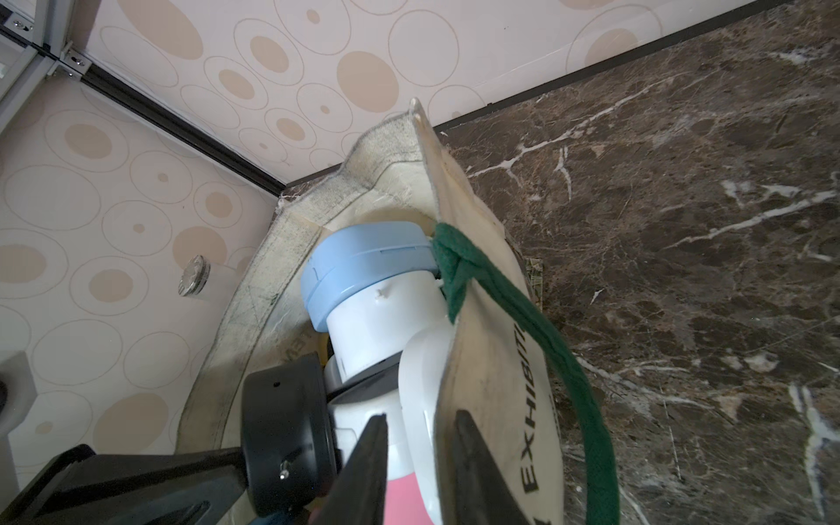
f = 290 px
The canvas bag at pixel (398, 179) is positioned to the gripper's left.
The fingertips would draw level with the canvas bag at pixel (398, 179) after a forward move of 5 inches.
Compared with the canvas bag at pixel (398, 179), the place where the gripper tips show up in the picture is lower.
